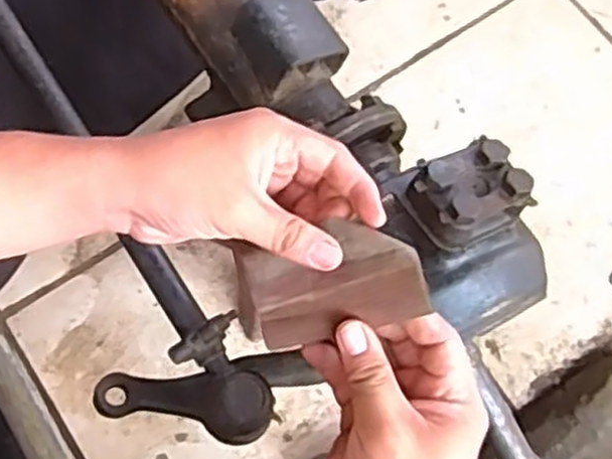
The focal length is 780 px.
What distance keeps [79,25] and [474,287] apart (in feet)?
1.367

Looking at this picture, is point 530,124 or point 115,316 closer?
point 115,316

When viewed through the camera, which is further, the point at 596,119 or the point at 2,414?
the point at 596,119

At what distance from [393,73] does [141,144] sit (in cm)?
60.0

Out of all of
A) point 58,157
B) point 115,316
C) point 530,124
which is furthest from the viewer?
point 530,124

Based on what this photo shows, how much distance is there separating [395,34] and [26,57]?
534 millimetres

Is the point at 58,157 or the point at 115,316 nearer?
the point at 58,157

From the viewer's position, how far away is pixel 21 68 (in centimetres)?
56.3

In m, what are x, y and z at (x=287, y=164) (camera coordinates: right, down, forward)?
(-0.011, -0.037, 0.440)

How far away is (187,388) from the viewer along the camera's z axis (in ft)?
1.793

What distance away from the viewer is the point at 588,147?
94.7 centimetres

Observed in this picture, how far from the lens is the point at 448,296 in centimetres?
49.1

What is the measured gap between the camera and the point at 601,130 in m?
0.952

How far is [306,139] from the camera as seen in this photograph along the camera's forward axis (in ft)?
1.426

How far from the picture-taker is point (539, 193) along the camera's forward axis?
0.940m

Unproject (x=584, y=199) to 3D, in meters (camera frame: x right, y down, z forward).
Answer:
(0.324, -0.036, 0.931)

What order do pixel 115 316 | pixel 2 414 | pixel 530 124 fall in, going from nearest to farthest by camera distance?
pixel 2 414, pixel 115 316, pixel 530 124

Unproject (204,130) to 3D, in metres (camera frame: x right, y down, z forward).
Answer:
(-0.056, -0.055, 0.426)

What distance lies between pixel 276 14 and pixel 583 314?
1.708ft

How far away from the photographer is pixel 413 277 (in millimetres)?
418

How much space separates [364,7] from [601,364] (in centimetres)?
50.6

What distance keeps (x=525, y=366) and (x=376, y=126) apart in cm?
42.3

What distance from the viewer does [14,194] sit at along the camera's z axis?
0.407 m
